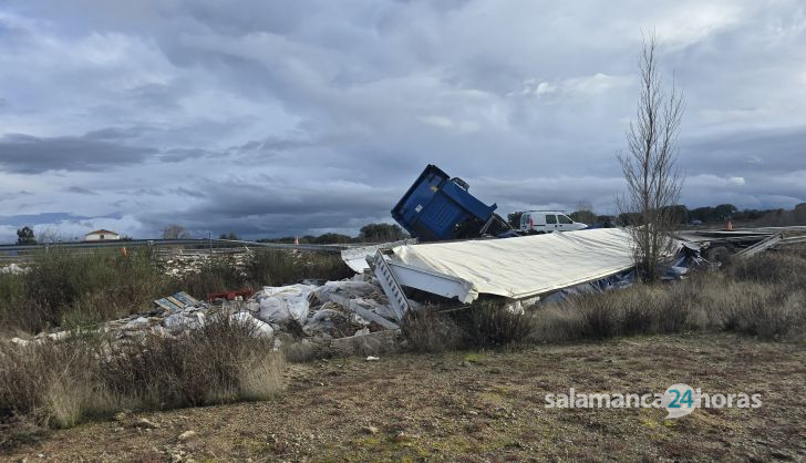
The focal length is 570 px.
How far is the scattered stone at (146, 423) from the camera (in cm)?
449.8
